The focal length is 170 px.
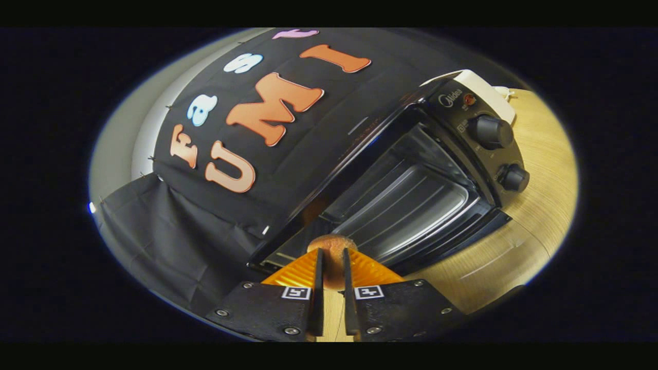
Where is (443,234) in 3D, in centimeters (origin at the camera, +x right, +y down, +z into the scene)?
(13.5, 5.9, 16.8)

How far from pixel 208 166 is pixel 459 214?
0.968 m

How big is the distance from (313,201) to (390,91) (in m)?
0.607

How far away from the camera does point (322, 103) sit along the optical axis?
0.543 meters

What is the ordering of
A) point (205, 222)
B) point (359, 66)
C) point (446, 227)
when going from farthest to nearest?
1. point (205, 222)
2. point (359, 66)
3. point (446, 227)

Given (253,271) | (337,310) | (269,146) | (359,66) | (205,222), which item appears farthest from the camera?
(205,222)

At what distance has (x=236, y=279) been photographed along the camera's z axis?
0.768m

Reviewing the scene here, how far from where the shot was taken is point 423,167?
236mm

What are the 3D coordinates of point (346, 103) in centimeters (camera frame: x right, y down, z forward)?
(4.6, -37.4, 54.2)

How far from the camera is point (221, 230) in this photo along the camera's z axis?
2.927 feet

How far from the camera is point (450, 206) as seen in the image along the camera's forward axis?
0.565 feet

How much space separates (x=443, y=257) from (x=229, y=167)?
0.861 meters

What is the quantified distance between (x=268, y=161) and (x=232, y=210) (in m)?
0.448

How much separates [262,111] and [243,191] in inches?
18.30

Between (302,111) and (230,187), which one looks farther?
(230,187)

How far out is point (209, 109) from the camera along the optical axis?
0.520 m

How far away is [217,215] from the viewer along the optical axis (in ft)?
2.876

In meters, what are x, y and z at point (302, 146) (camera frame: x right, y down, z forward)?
(-0.127, -0.207, 0.644)

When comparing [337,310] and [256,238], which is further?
[256,238]

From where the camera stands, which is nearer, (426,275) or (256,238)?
(426,275)

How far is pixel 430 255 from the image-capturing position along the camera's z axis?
6.94 inches

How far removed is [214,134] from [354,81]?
0.658 m

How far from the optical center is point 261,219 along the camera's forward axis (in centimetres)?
88.2
